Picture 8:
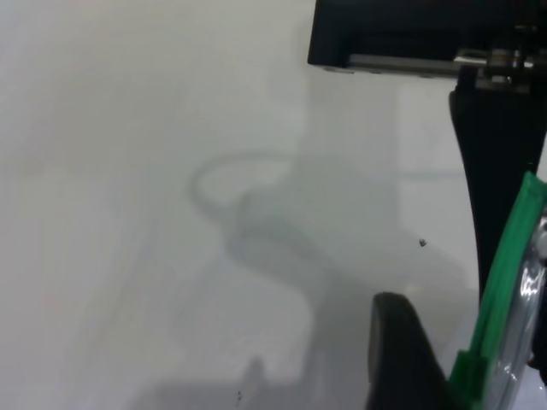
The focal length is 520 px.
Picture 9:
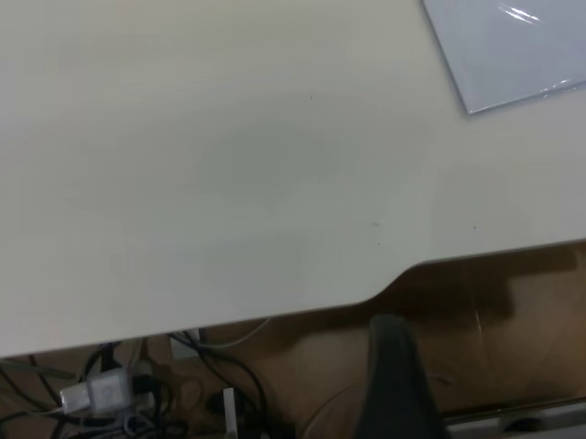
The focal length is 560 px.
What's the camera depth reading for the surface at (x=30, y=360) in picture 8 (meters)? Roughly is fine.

0.28 meters

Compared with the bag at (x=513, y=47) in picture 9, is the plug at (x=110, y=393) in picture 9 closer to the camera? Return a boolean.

false

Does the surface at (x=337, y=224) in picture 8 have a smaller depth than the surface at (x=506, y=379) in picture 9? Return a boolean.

true

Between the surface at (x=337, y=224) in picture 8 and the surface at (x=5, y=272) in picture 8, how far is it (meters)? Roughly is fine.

0.20 meters

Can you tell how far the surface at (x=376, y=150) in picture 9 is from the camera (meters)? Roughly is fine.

0.47 meters

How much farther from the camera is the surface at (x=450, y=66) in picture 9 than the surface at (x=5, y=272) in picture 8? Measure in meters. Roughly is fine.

0.19 meters

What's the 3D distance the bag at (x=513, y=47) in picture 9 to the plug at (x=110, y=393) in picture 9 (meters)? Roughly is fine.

0.93 meters

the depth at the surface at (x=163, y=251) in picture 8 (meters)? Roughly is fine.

0.31 meters

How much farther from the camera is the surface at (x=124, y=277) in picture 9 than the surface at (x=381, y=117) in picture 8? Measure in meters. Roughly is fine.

0.08 meters

